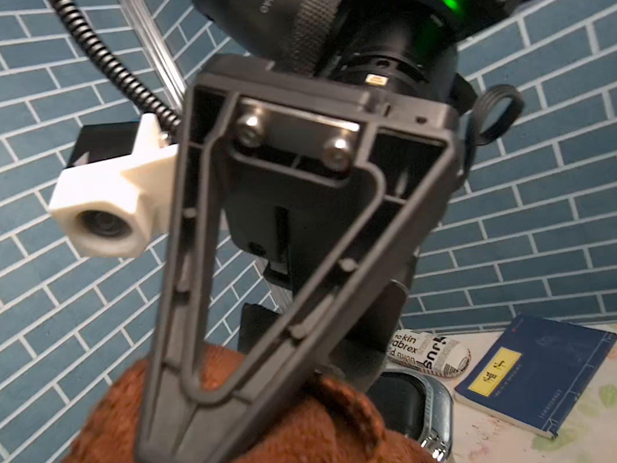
Q1. Depth estimate for the printed packet at pixel x=428, y=356, please. [millimetres] No need to be exact. Answer in a sentence.
A1. It's roughly 656 mm from the lens.

Q2. How far is the surface at x=140, y=47 from where the picture was taken? [millimetres] No need to be exact. Answer in a sentence.
A2. It's roughly 788 mm from the lens.

Q3. What's the camera depth reading for the surface at x=160, y=408? [millimetres] No need to be exact. Tell me briefly.
A3. About 80 mm.

